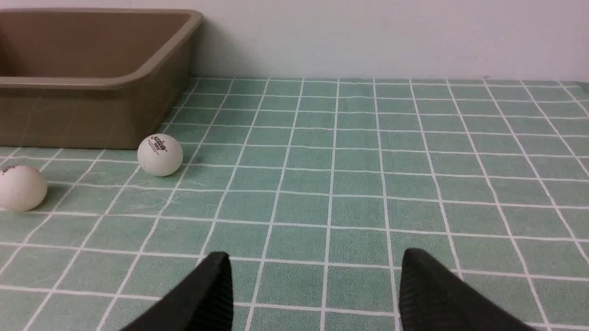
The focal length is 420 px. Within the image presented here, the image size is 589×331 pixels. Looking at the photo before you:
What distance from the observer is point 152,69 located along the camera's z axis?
382mm

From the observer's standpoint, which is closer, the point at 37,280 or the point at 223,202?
the point at 37,280

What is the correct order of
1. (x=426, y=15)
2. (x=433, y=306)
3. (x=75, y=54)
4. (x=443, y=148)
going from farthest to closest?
(x=75, y=54) > (x=426, y=15) > (x=443, y=148) > (x=433, y=306)

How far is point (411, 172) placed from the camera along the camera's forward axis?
0.402 meters

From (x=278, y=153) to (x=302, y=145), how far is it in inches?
1.16

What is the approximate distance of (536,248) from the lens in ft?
1.059

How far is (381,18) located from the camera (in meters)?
0.527

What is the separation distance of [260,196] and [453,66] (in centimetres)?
34.1

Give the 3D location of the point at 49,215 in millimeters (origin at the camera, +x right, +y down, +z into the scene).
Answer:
(-217, 36, 358)

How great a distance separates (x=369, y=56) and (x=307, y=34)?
88 millimetres

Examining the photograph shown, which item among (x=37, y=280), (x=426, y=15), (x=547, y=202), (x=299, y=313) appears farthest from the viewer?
(x=426, y=15)

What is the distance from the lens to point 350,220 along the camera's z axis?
348 mm

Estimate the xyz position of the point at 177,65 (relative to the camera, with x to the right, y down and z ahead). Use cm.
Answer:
(-14.7, -12.5, 48.9)

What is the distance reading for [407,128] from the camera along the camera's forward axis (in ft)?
1.528

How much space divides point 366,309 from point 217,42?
421 millimetres

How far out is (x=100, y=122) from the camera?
1.336 feet

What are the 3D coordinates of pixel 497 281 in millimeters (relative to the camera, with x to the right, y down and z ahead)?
(138, 77, 298)

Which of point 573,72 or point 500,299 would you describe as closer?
point 500,299

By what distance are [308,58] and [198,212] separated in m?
0.297

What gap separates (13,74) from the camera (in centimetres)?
57.0

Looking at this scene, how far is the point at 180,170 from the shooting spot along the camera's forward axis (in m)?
0.409

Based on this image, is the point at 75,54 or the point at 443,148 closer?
the point at 443,148

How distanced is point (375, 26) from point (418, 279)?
487mm
